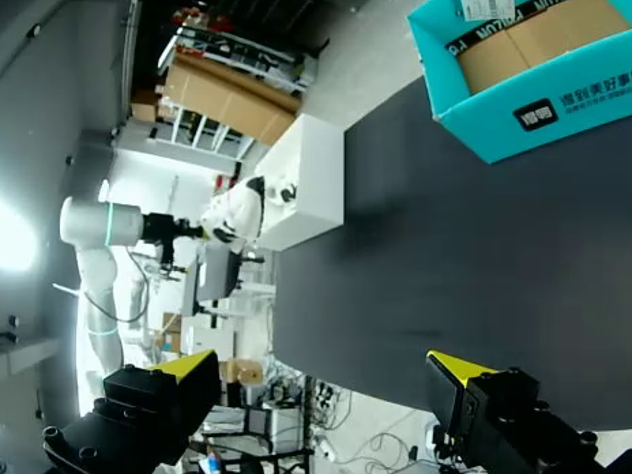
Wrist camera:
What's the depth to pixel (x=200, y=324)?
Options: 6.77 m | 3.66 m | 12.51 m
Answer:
3.66 m
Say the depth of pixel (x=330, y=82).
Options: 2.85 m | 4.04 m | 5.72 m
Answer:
2.85 m
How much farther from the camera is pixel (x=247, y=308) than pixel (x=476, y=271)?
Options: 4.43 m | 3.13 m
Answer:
3.13 m
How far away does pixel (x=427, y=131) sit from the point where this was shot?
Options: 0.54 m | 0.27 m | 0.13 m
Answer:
0.54 m
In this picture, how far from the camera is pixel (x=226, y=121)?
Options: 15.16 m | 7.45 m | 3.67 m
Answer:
3.67 m
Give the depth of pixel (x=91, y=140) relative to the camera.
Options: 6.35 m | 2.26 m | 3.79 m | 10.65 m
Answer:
3.79 m
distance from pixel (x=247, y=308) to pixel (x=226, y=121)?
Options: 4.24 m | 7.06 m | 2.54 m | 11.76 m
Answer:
2.54 m
